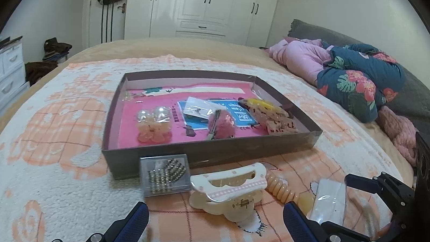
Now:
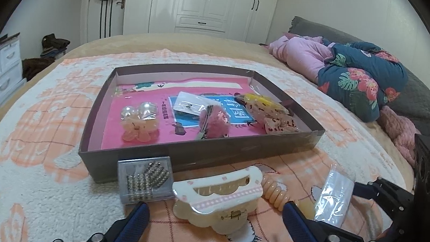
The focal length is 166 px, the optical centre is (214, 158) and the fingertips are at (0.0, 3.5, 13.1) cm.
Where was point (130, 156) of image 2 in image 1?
[150, 153]
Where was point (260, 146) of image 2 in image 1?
[262, 146]
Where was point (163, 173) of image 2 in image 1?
[180, 168]
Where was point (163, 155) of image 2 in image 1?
[179, 153]
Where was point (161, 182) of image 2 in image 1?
[178, 176]
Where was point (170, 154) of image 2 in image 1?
[185, 152]
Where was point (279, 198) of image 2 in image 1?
[281, 191]
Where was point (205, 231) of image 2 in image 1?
[218, 219]
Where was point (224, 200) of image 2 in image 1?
[234, 190]
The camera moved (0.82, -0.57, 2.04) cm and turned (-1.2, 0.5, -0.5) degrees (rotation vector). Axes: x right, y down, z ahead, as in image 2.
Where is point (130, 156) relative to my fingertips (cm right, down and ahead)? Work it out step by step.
Match in image 1: (150, 153)
Lens distortion: too large to triangulate
Depth by eye ≈ 11.6 cm
Right of the camera ≈ -6.5 cm
Down from the camera ≈ -0.2 cm
Offset = (right, down, depth) - fingertips = (-6.5, -0.2, 11.6) - (0.0, 3.5, 13.1) = (-6.5, -3.7, -1.5) cm
Between the fingers? no
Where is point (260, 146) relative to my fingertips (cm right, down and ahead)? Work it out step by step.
Match in image 1: (262, 146)
Lens distortion: small
Without the rotation = (262, 146) rotated by (1.2, -0.5, 0.5) degrees = (261, 143)
Disparity in y = 143 - 146 = -3 px, too small to triangulate
Depth by eye ≈ 17.0 cm
Right of the camera = (x - centre x) * depth / focal length = (260 - 214) * 17.0 / 166 = 4.7 cm
Down from the camera = (y - centre y) * depth / focal length = (146 - 158) * 17.0 / 166 = -1.2 cm
Offset = (right, down, depth) - fingertips = (4.7, -1.2, 17.0) - (0.0, 3.5, 13.1) = (4.7, -4.7, 3.9) cm
Between the fingers? no
